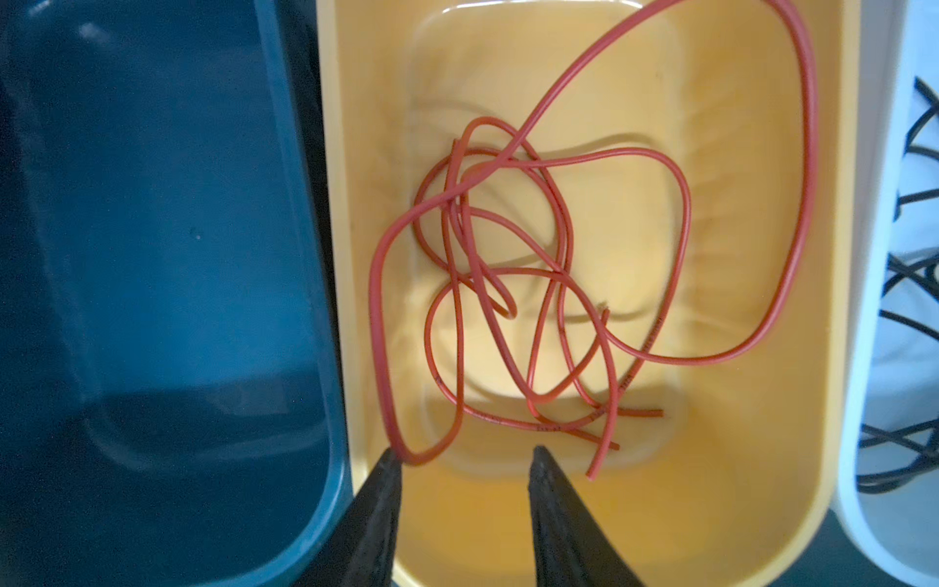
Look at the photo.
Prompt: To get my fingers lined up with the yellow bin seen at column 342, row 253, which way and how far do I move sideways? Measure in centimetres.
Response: From here, 3.7 cm left.

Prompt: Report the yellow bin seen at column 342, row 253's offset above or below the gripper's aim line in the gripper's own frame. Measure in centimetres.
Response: Move 5.1 cm up.

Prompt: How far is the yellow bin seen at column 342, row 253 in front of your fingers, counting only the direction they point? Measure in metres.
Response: About 0.031 m.

